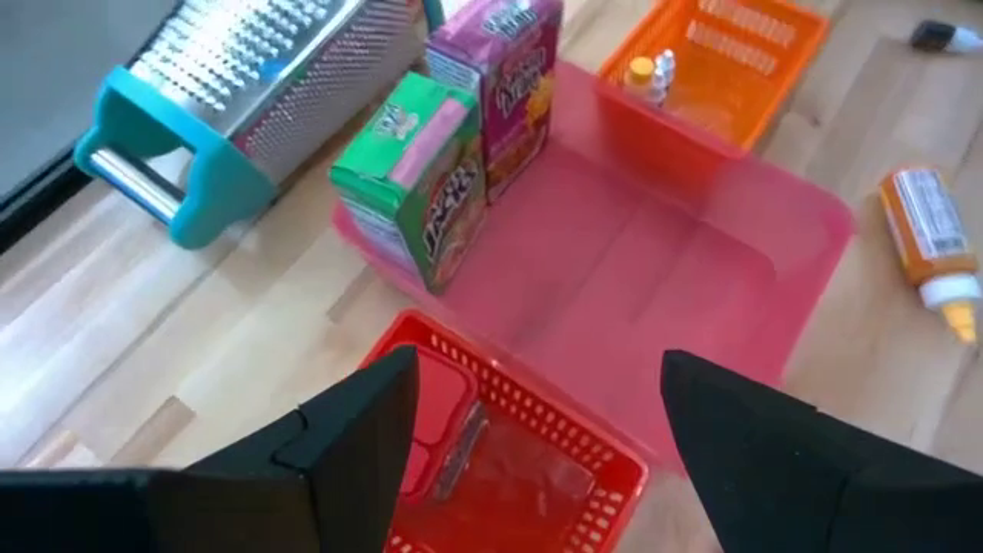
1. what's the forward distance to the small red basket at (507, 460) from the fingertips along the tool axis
Roughly 14.3 centimetres
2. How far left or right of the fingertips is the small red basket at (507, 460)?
0.4 centimetres left
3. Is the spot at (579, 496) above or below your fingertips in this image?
Below
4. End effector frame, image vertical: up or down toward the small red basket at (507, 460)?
Down
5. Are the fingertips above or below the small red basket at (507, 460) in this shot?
Above
